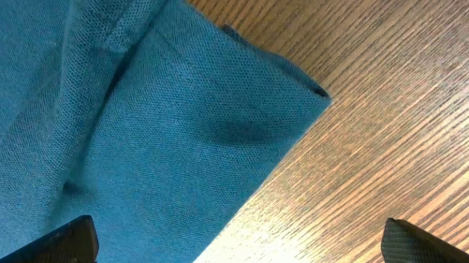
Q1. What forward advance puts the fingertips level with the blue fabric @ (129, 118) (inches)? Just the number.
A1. 2.4

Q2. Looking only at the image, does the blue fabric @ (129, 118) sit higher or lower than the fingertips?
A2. higher

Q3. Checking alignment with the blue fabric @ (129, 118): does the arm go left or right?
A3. left

